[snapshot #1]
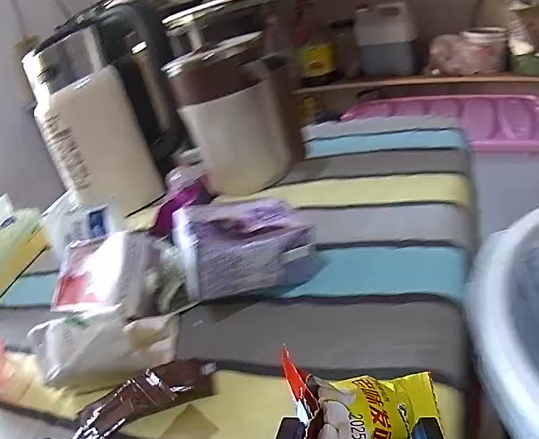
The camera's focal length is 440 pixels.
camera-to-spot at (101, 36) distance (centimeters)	41.2
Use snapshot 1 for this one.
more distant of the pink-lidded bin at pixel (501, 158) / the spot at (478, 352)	pink-lidded bin at pixel (501, 158)
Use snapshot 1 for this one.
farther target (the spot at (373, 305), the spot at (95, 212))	spot at (95, 212)
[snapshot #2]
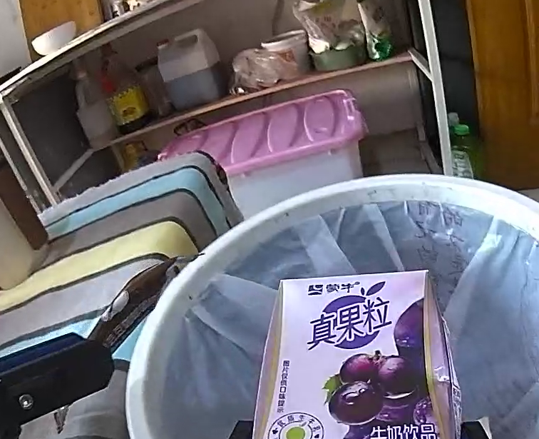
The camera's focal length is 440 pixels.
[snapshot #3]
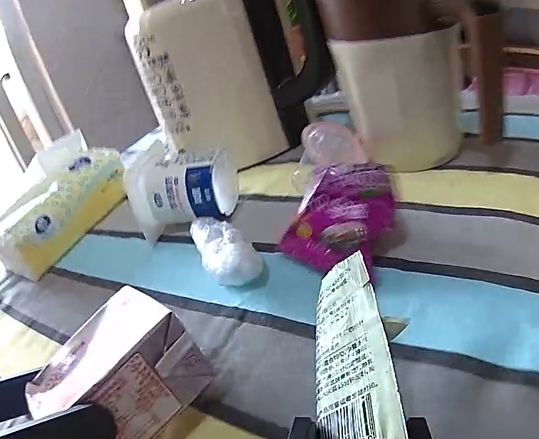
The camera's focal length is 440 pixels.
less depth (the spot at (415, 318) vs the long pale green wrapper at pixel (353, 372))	long pale green wrapper at pixel (353, 372)
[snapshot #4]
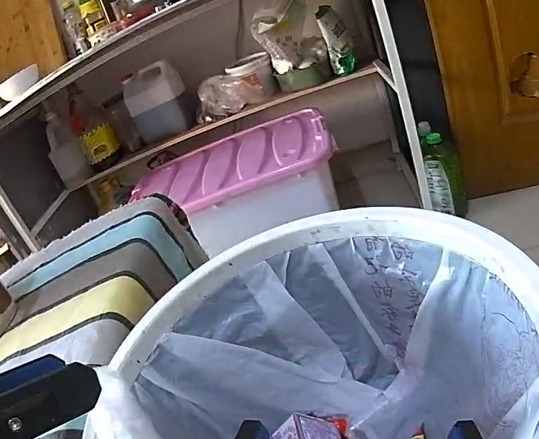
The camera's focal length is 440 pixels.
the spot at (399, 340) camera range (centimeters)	29.5
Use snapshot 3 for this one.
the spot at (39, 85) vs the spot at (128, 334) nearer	spot at (128, 334)
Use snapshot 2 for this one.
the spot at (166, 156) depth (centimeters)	116.8
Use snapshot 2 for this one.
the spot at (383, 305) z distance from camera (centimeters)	12.5
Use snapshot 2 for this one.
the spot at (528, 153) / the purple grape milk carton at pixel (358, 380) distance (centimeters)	115.0
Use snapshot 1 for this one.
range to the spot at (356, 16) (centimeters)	115.2
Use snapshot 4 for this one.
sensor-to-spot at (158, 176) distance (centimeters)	119.7
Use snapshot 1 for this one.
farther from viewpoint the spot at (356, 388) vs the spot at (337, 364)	spot at (337, 364)
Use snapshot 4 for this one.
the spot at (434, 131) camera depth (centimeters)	107.7
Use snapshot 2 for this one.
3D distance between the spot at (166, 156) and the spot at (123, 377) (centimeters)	99.5
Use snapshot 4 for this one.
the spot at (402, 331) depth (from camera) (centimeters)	28.9
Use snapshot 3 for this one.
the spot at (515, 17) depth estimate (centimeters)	90.9
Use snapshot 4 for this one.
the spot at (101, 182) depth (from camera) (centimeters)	136.0
